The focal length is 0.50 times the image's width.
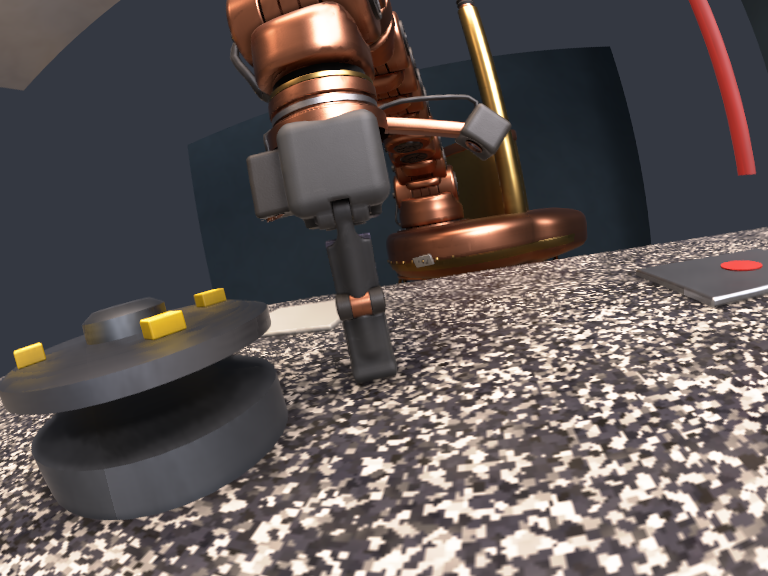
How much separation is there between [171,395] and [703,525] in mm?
211

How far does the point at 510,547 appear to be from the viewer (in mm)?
81

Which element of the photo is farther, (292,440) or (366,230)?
(366,230)

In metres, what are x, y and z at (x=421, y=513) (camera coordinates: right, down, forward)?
(0.012, 0.069, 0.103)

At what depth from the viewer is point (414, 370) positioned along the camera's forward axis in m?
0.225

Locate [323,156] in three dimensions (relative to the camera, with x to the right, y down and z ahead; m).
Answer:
(-0.029, -0.063, 0.175)

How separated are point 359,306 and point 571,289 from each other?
235 mm

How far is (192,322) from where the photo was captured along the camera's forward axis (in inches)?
6.05

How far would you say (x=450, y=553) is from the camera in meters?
0.084

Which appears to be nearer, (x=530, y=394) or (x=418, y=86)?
(x=530, y=394)

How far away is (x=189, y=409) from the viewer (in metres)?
0.144

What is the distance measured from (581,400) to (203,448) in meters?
0.156

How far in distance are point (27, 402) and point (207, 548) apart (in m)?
0.084

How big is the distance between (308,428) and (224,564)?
89 mm

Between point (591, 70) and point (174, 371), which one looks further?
point (591, 70)

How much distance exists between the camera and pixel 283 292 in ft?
17.521

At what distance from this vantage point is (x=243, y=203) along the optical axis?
5.218 metres

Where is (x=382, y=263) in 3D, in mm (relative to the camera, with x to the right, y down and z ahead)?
(-20, -319, 4966)

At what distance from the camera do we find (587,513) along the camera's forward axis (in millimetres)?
84

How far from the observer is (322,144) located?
0.570 feet

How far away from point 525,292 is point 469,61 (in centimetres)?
493.2

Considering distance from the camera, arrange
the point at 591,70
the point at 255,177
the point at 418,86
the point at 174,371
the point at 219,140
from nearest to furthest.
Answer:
the point at 174,371 → the point at 255,177 → the point at 418,86 → the point at 591,70 → the point at 219,140

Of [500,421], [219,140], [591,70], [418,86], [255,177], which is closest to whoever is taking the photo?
[500,421]
